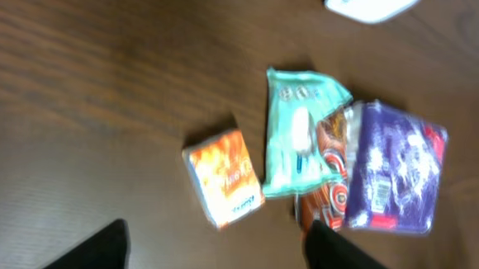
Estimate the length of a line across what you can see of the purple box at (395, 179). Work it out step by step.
Real size ≈ 12.4 cm
Edges: (387, 230), (407, 114)
Apparent size = √((407 − 387)² + (230 − 114)²) = 118 px
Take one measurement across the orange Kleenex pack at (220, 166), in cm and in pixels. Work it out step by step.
Real size ≈ 7.6 cm
Edges: (209, 138), (241, 217)
Apparent size = √((241 − 209)² + (217 − 138)²) = 85 px
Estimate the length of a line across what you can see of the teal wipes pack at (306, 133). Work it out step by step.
Real size ≈ 11.7 cm
Edges: (305, 192), (309, 71)
Apparent size = √((309 − 305)² + (192 − 71)²) = 121 px
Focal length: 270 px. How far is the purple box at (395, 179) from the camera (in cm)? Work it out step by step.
Depth = focal length × real size / apparent size = 270 × 12.4 / 118 = 28.4 cm
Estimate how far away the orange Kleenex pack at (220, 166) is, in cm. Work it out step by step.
Depth = focal length × real size / apparent size = 270 × 7.6 / 85 = 24.1 cm
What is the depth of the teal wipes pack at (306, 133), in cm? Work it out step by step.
Depth = focal length × real size / apparent size = 270 × 11.7 / 121 = 26.1 cm
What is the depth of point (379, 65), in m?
0.34
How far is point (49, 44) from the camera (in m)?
0.20
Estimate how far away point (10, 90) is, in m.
0.19
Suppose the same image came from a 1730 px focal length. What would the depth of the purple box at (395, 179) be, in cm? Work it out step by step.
Depth = focal length × real size / apparent size = 1730 × 12.4 / 118 = 181.8 cm
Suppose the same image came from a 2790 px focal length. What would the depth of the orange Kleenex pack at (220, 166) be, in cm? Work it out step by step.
Depth = focal length × real size / apparent size = 2790 × 7.6 / 85 = 249.5 cm
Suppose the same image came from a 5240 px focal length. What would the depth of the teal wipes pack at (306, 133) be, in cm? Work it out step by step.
Depth = focal length × real size / apparent size = 5240 × 11.7 / 121 = 506.7 cm
